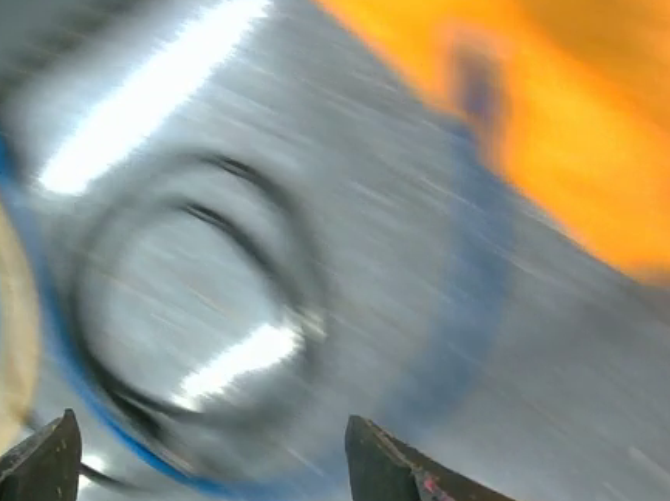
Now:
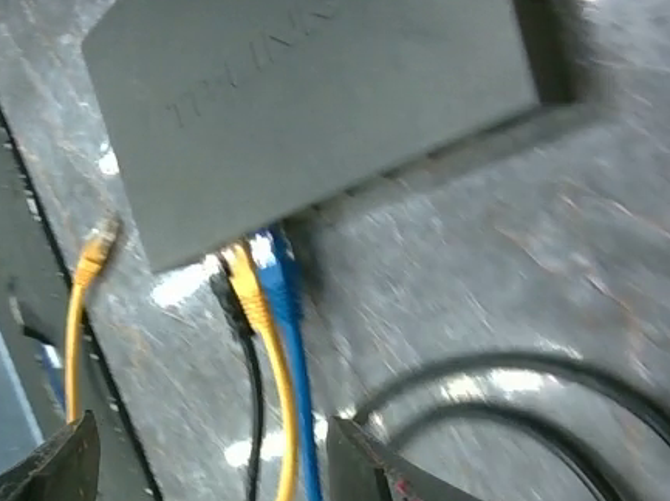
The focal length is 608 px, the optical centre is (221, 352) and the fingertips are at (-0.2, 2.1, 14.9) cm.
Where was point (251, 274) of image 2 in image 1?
out of view
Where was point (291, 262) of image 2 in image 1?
[2, 137]
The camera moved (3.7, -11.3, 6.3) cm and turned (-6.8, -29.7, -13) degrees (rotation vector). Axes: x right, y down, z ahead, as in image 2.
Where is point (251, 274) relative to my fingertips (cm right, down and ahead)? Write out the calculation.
In image 1: out of view, so can't triangulate
Depth ≈ 22.4 cm
Right of the camera = (x − centre x) × depth / focal length = (251 − 221) × 22.4 / 608 = 1.1 cm
Down from the camera = (y − centre y) × depth / focal length = (274 − 352) × 22.4 / 608 = -2.9 cm
Offset = (right, down, depth) − fingertips = (1.1, -2.9, 22.4) − (-0.2, 2.1, 14.9) = (1.3, -5.0, 7.5) cm
Would the fingertips close on that exact spot? no
